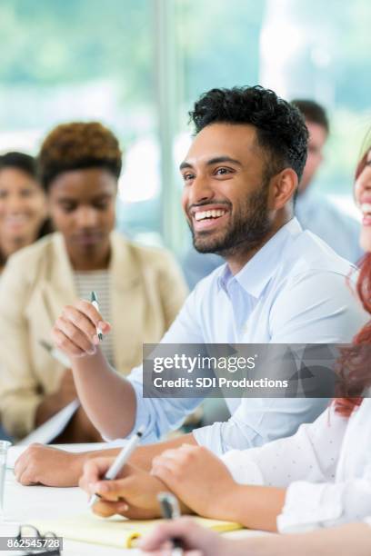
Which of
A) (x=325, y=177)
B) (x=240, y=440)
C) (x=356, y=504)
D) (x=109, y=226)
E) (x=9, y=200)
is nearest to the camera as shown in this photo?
(x=356, y=504)

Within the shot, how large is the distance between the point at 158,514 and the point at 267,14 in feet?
19.6

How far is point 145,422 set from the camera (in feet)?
10.9

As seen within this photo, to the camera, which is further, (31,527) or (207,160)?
(207,160)

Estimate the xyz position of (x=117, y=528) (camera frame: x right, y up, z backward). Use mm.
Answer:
(-77, -283, -2244)

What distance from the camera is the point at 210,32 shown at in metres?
8.27

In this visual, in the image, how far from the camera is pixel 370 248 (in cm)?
237

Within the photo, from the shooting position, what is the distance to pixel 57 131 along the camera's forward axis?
17.4 feet

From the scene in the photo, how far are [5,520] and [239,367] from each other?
0.72m

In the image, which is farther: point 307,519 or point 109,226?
point 109,226

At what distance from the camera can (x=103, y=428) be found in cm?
326

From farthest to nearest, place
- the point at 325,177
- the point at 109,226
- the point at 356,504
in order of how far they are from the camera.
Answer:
the point at 325,177 > the point at 109,226 > the point at 356,504

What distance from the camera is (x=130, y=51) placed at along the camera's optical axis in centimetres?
833

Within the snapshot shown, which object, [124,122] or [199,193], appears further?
[124,122]

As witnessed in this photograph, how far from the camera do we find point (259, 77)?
311 inches

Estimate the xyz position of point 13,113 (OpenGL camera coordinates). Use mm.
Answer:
(-735, 704, -8469)

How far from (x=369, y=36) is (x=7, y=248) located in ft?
7.27

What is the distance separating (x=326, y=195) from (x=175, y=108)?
32.1 inches

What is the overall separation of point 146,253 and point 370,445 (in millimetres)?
3284

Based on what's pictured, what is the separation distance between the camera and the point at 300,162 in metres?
3.13

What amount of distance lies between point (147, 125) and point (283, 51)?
69cm

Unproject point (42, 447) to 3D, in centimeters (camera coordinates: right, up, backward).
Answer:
(-21, -24, -286)

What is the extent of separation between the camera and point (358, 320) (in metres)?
2.79
